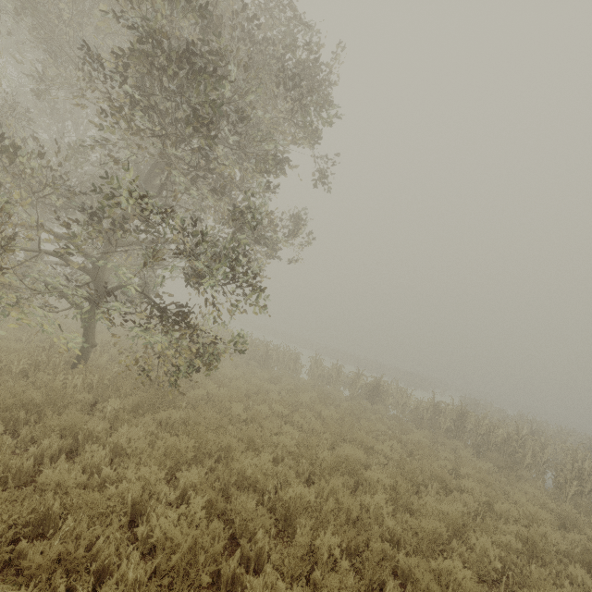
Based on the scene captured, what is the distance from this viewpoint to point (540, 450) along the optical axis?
461 inches

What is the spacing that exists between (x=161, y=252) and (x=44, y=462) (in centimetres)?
386

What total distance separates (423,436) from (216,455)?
9431 millimetres

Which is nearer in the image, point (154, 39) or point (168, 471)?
point (154, 39)

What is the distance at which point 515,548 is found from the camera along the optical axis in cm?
560

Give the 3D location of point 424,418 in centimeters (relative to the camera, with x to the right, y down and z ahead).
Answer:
(639, 611, 1476)

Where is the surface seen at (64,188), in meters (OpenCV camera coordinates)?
(-4.34, -2.02, 5.54)

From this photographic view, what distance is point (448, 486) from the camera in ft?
25.1

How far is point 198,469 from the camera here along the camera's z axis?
496 centimetres

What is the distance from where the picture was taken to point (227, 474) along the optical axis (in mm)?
5203

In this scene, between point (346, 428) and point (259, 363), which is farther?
point (259, 363)

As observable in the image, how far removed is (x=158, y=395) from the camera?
292 inches

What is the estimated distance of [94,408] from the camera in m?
6.62

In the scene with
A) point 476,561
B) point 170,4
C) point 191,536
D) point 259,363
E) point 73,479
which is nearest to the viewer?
point 191,536

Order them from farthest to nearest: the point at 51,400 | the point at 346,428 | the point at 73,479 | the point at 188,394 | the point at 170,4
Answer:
the point at 346,428 → the point at 188,394 → the point at 51,400 → the point at 170,4 → the point at 73,479

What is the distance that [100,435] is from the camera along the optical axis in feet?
17.2

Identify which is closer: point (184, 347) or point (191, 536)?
point (191, 536)

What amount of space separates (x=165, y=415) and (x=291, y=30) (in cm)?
957

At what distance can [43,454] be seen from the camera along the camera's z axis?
15.3 ft

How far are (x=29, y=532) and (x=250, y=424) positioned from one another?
496cm

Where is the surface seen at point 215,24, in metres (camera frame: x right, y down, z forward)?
(-1.50, -5.03, 5.48)
